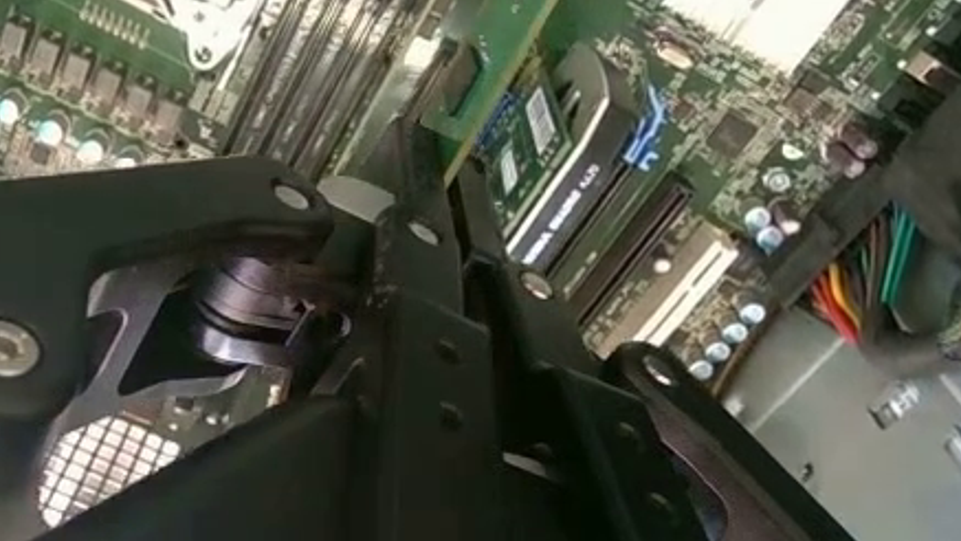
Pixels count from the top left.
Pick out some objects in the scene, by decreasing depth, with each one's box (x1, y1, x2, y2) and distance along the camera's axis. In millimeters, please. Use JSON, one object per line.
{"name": "black memory slot", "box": [548, 161, 636, 284], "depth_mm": 280}
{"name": "black memory slot", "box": [567, 172, 695, 328], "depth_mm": 268}

